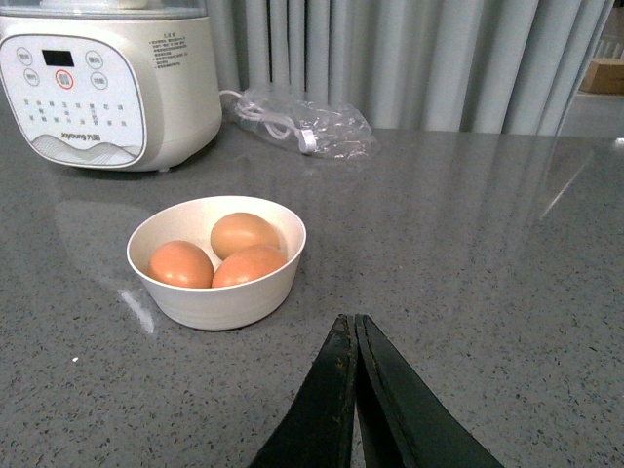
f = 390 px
- Looking at this photo, what's the depth of the spot at (x=164, y=253)? Use a full sentence.
- Along the camera's viewing axis, the spot at (x=164, y=253) is 252 mm out.
- Is the spot at (x=16, y=280) less than 100 mm from the camera?
- no
- I'm trying to tell which is farther from the camera, the spot at (x=383, y=352) or the spot at (x=204, y=431). Use a full sentence.
- When the spot at (x=383, y=352) and the spot at (x=204, y=431) are compared by camera distance, the farther is the spot at (x=204, y=431).
- distance camera the spot at (x=563, y=30)
Use a full sentence.
- From the lens, the spot at (x=563, y=30) is about 561 mm away.
- Give the depth of the spot at (x=312, y=95) relative to the camera. Use a full sentence.
- Seen from the camera, the spot at (x=312, y=95) lies at a depth of 646 mm.
